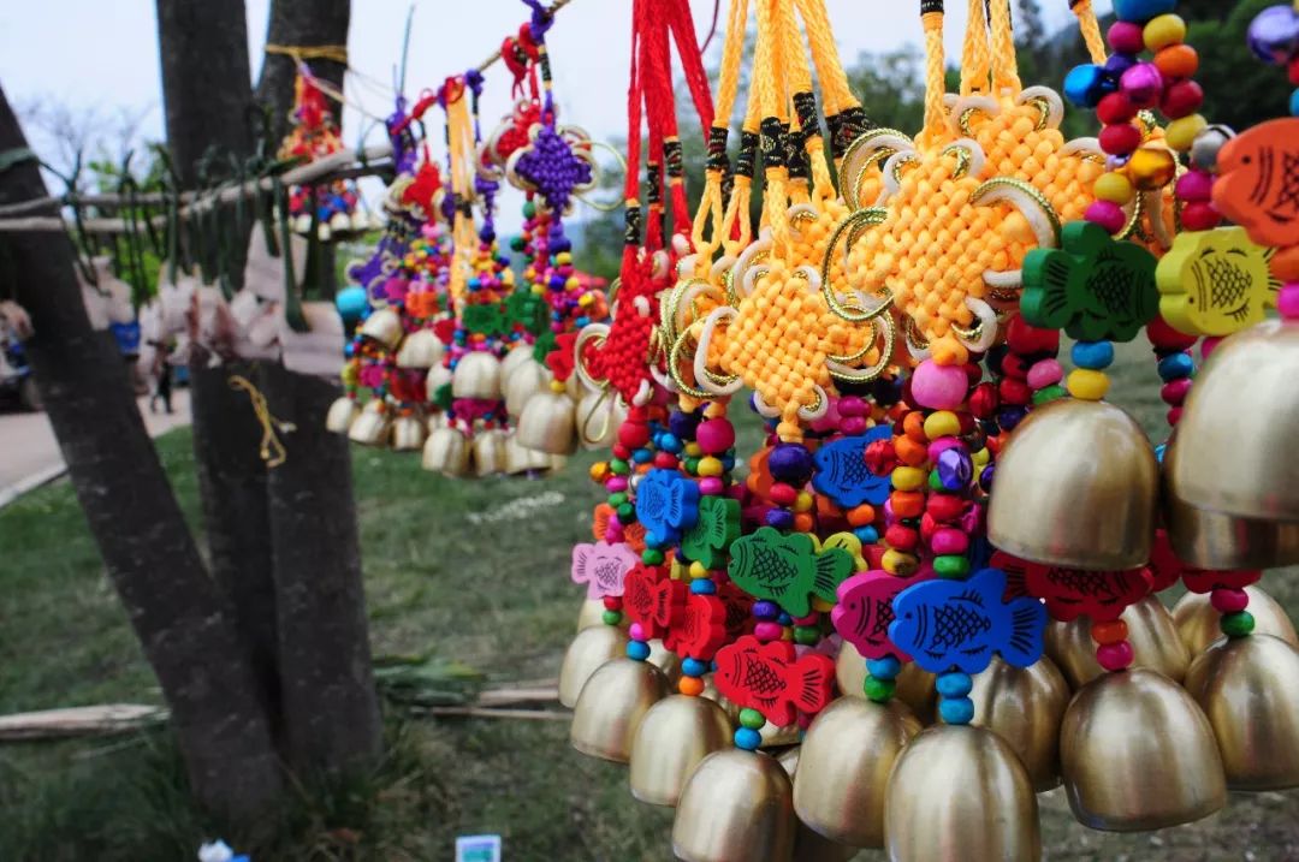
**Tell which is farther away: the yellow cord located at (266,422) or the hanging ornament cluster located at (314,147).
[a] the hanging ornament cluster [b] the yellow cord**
a

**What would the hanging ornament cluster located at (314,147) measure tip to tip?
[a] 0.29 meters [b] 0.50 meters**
a

